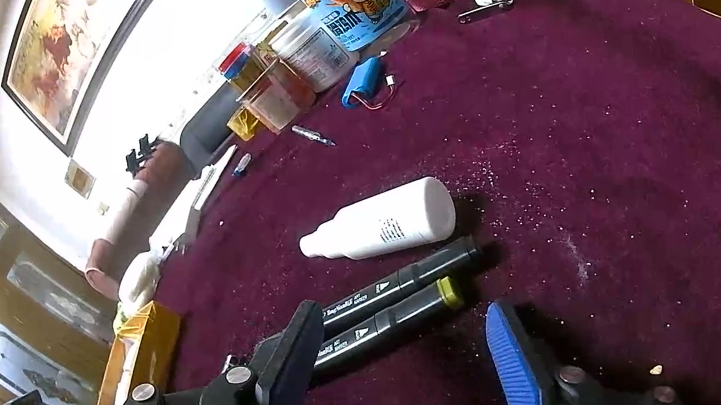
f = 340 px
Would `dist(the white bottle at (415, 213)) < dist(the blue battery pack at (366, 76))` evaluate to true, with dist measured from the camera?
yes
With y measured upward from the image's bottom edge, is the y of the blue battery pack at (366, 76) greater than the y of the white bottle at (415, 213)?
yes
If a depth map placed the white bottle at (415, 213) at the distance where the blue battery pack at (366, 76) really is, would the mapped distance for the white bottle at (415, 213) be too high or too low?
too high
